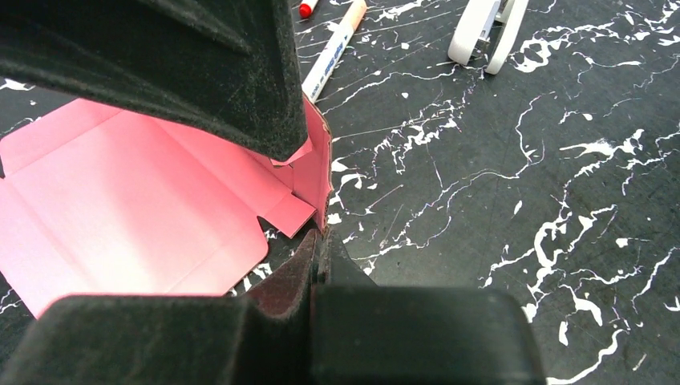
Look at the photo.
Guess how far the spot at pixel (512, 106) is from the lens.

The spot at pixel (512, 106) is at a depth of 23.7 centimeters.

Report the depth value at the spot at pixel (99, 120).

The spot at pixel (99, 120) has a depth from the camera of 21.4 centimeters.

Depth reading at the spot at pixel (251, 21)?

The distance between the lens and the spot at pixel (251, 21) is 7.2 centimeters.

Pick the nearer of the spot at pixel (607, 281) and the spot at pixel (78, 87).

When the spot at pixel (607, 281) and the spot at pixel (78, 87) are compared by distance to the camera, the closer is the spot at pixel (78, 87).

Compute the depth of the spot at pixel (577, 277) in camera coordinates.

The distance from the camera to the spot at pixel (577, 277) is 18.5 centimeters.

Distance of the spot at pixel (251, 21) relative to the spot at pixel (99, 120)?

The real-world distance between the spot at pixel (99, 120) and the spot at pixel (251, 21) is approximately 19.4 centimeters.

